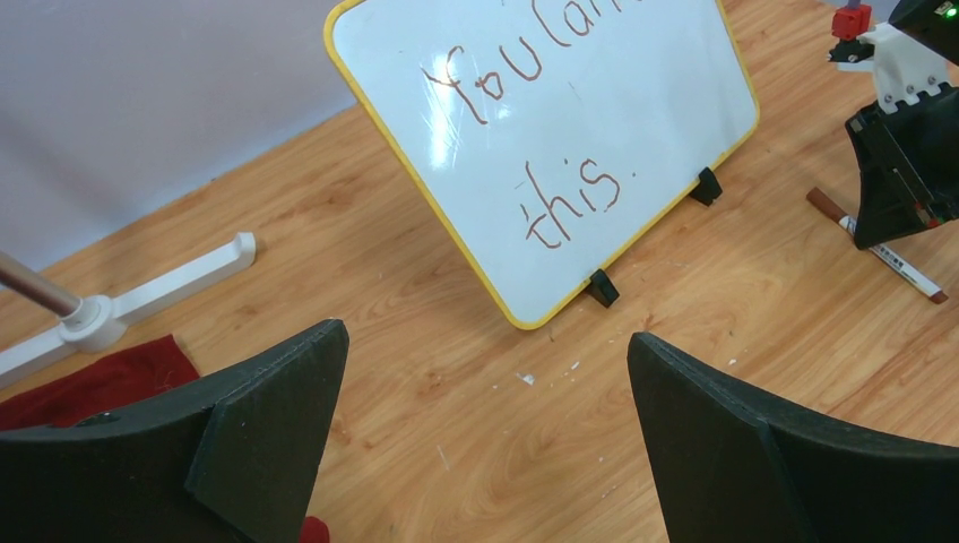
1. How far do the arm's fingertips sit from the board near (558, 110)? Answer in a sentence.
Distance from the claw tips to the board near (558, 110) is estimated at 29.4 cm.
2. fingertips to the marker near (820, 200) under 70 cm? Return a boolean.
True
